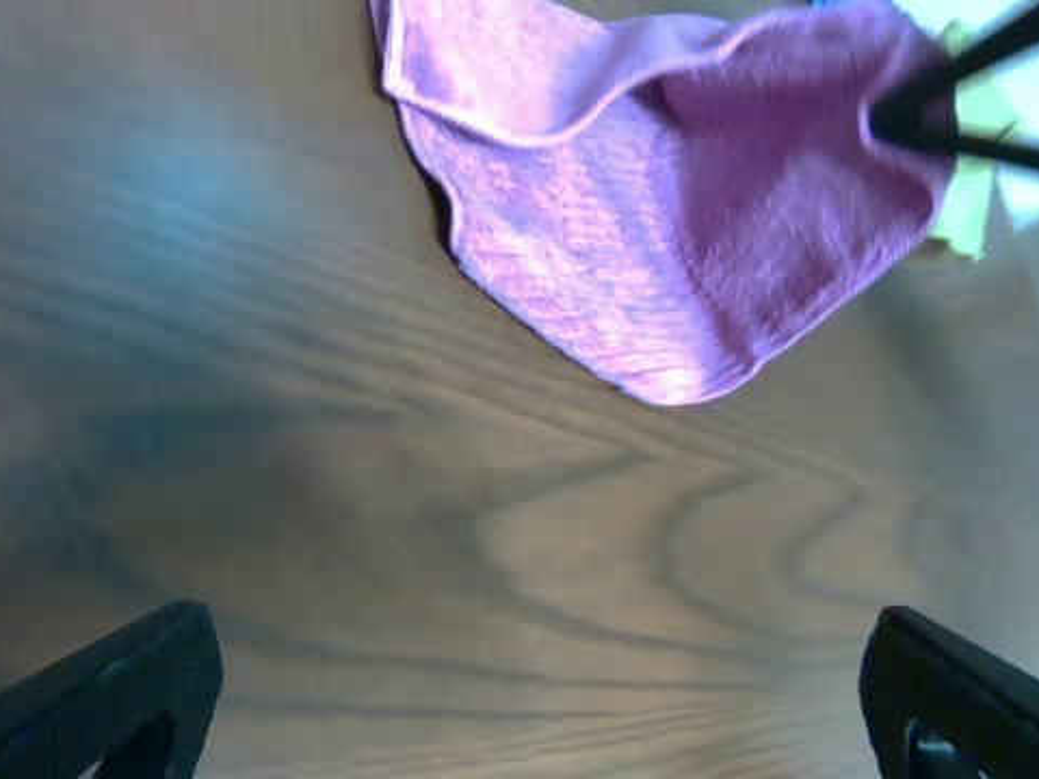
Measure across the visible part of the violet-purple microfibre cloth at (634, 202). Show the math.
Physical size ~ 17.5 cm
Endpoints: (451, 202), (938, 202)
Size in the image = 938 - 451 = 487 px
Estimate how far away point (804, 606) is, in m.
0.337
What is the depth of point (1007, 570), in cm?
52.7
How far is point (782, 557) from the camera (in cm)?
33.7
